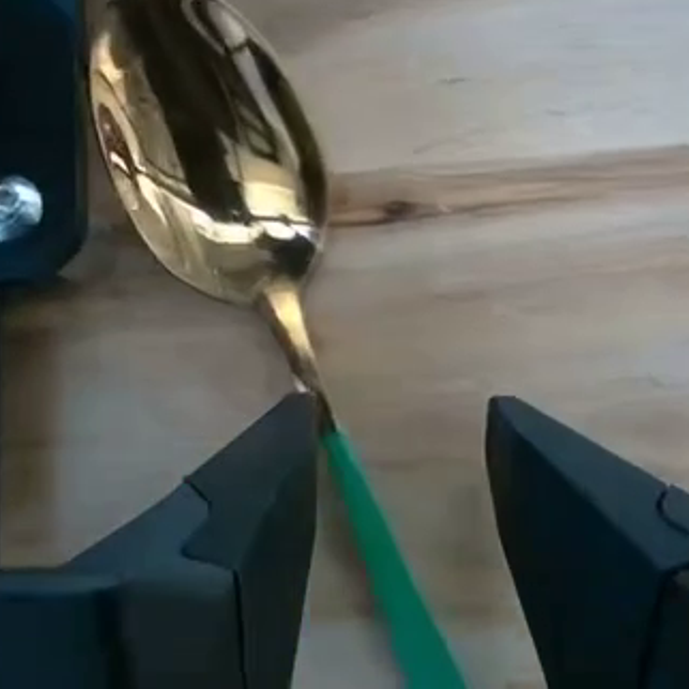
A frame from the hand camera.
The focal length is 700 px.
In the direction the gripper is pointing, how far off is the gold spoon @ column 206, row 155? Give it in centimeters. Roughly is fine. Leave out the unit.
2

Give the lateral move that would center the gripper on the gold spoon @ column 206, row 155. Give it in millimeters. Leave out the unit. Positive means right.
-34

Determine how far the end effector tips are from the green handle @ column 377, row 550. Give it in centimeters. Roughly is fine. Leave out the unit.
2

